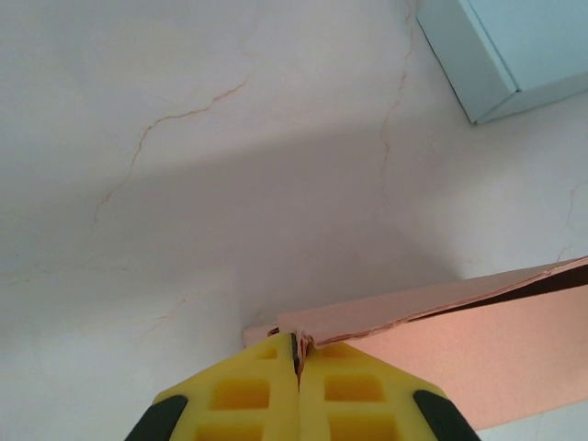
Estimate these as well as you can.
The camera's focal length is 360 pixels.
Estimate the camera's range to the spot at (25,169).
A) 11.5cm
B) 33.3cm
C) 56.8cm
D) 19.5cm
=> D)
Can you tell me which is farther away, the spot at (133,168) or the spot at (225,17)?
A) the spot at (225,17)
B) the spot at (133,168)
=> A)
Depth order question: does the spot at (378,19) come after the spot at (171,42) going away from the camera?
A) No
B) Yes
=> B)
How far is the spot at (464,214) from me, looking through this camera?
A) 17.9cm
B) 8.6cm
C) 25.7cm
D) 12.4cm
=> C)
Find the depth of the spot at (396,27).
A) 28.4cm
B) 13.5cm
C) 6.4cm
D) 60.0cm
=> A)
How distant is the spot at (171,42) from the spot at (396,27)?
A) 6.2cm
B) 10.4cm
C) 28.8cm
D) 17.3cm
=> D)
